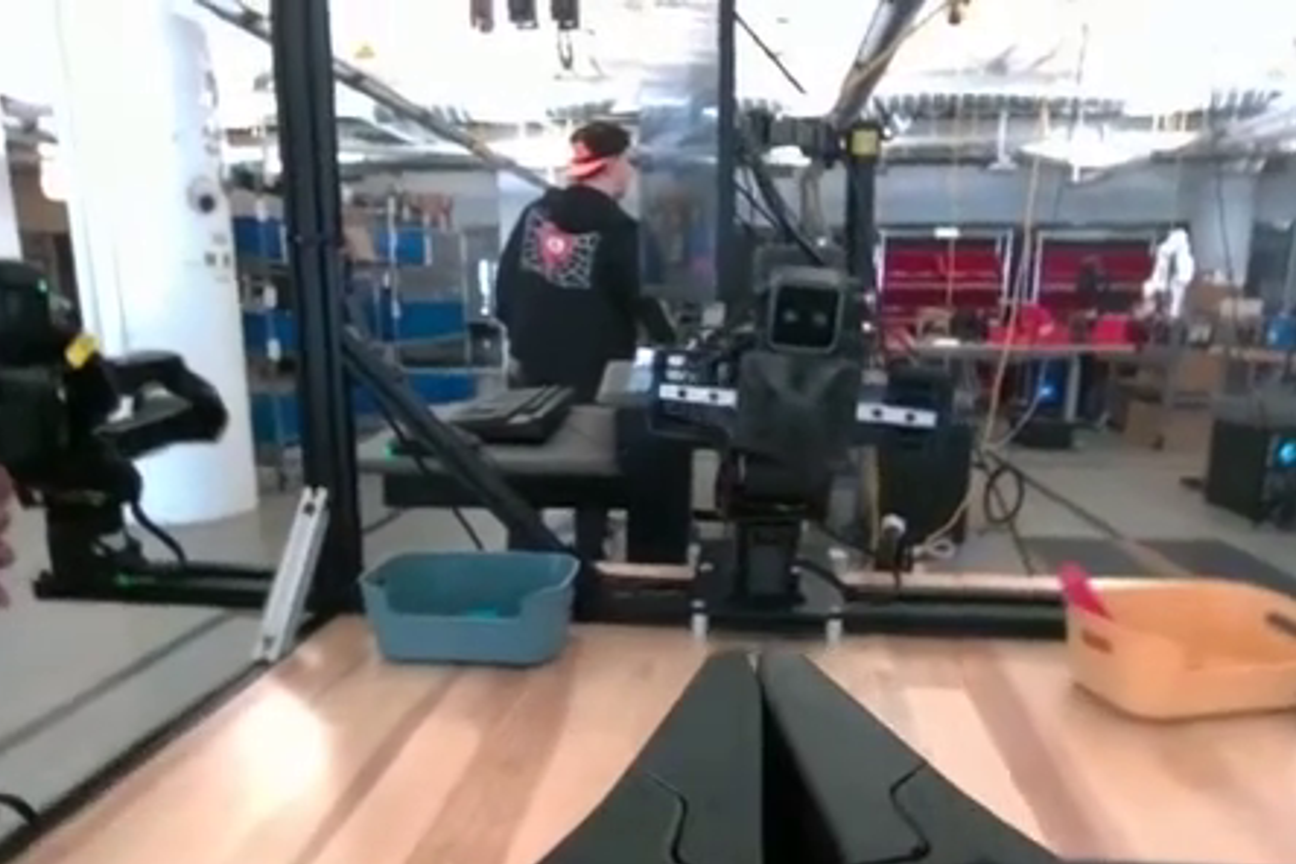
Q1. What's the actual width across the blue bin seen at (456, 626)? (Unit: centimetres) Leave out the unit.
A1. 14.6

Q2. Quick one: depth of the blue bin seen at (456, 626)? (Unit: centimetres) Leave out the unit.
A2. 67.7

